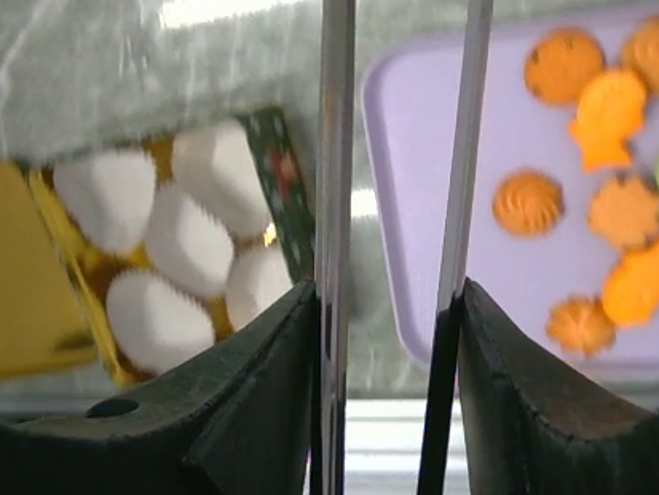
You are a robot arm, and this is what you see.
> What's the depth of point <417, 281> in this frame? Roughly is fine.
Roughly 421mm
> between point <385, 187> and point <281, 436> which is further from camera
Point <385, 187>
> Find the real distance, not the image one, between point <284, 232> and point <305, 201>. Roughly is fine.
Roughly 41mm
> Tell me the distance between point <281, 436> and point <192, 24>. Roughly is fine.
Roughly 362mm
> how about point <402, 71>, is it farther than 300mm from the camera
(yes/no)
Yes
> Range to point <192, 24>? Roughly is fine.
Roughly 414mm
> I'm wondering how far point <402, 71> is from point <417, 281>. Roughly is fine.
Roughly 139mm
